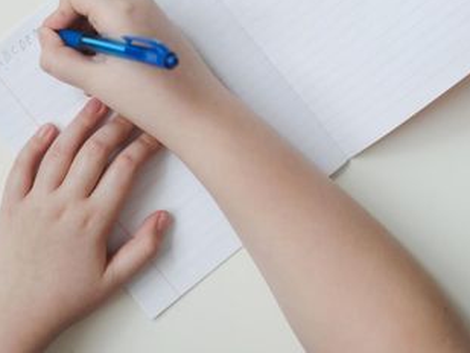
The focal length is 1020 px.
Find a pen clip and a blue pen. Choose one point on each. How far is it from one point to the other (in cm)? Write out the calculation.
Pen clip: pixel (154, 47), depth ≈ 63.2 cm
Blue pen: pixel (122, 47), depth ≈ 64.1 cm
Offset across the image ≈ 2.0 cm
Depth offset = 64.1 − 63.2 = 0.9 cm
Straight-line distance = √(offset across the image² + depth offset²) = √(2.0² + 0.9²) = 2.2 cm
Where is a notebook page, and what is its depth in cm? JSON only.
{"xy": [163, 177], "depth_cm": 71.1}
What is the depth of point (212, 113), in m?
0.666
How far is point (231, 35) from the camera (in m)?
0.707
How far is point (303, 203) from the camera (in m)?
0.647
